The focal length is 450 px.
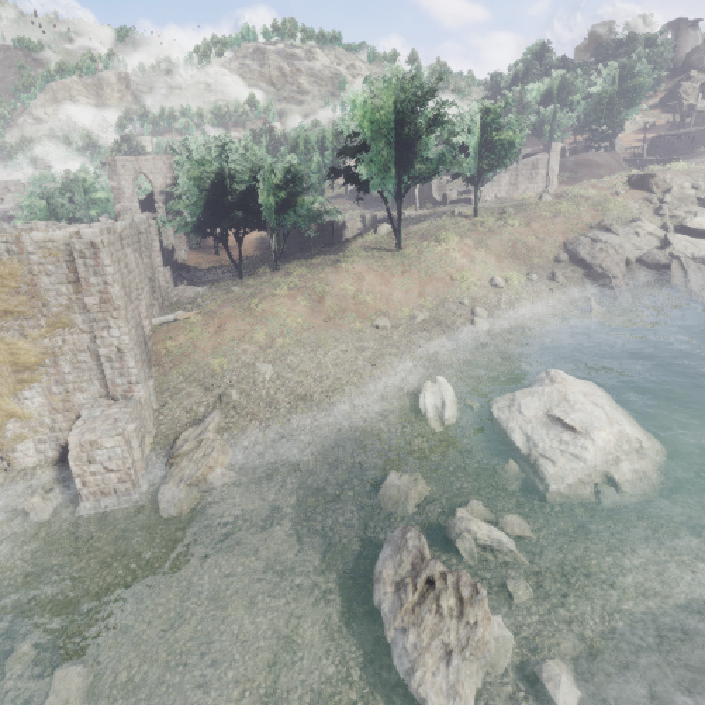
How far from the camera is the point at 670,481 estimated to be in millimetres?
16775

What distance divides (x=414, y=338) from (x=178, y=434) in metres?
14.7

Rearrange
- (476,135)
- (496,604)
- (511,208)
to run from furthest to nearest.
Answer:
(511,208), (476,135), (496,604)

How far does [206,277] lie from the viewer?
4056 cm

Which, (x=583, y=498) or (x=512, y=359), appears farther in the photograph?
(x=512, y=359)

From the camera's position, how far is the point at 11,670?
12.0 metres

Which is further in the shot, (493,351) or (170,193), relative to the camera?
(170,193)

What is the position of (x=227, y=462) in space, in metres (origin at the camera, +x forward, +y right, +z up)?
(18.07, -5.11, -4.44)

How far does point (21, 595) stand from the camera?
14038 millimetres

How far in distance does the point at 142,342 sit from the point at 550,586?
1985 cm

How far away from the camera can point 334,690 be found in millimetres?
10745

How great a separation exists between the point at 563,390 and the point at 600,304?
1477 cm

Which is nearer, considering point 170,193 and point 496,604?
point 496,604

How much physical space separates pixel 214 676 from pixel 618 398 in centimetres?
1915

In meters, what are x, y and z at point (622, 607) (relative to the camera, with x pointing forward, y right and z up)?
(12.19, 7.04, -6.66)

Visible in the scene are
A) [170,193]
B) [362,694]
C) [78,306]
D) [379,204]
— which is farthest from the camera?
[379,204]

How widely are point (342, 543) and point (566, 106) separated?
91.2 meters

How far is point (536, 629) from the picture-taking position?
11.7m

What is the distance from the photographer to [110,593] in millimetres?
13853

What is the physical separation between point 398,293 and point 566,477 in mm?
18127

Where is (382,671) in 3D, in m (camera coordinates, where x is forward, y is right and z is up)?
(11.06, 0.70, -7.77)

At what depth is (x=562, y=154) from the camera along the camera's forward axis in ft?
210

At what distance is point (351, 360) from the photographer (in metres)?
25.0
